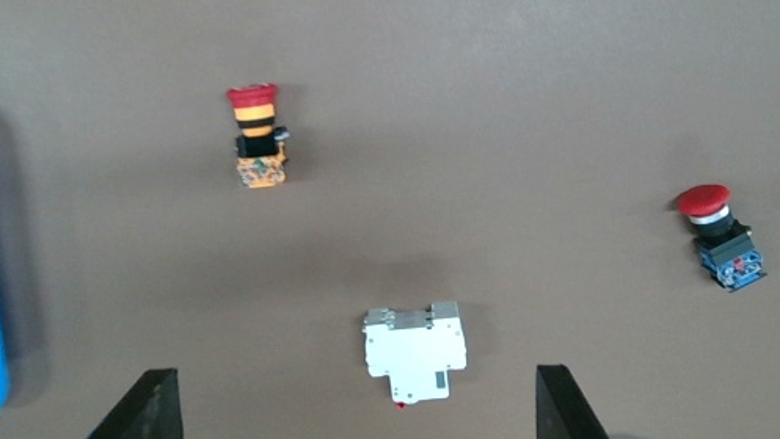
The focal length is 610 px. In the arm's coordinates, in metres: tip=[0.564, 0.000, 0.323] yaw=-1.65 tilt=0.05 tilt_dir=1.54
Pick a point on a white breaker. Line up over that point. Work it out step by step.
White breaker: at (413, 345)
Going straight down, the gripper lands at: (400, 181)
Error right in the picture ≈ 0.009 m
Error up in the picture ≈ -0.124 m
Picture right, in the arm's axes = (cos(yaw), sin(yaw)) = (cos(-1.65), sin(-1.65)) = (-0.079, -0.997)
Picture up, in the arm's axes = (-sin(yaw), cos(yaw)) = (0.997, -0.079)
Move = error right * picture right + error up * picture up = 0.009 * (-0.079, -0.997) + (-0.124) * (0.997, -0.079) = (-0.124, 0.001) m
New position = tip + move = (0.564, 0.000) + (-0.124, 0.001) = (0.440, 0.001) m
Length of the move = sqrt((-0.124)^2 + 0.001^2) = 0.124 m
Lined up before moving (within 0.02 m)? 0.124 >= 0.02, so no
